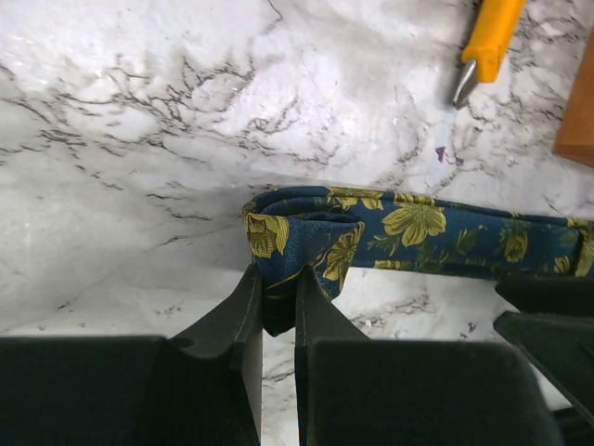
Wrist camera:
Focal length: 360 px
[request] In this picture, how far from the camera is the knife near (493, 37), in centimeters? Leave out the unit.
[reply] 18.5
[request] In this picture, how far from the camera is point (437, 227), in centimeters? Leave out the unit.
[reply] 21.3
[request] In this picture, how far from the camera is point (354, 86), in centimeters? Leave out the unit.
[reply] 18.2
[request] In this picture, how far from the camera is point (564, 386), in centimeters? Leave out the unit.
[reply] 17.6
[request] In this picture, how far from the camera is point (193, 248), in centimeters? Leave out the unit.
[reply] 17.0
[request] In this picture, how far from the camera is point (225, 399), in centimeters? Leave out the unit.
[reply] 6.2
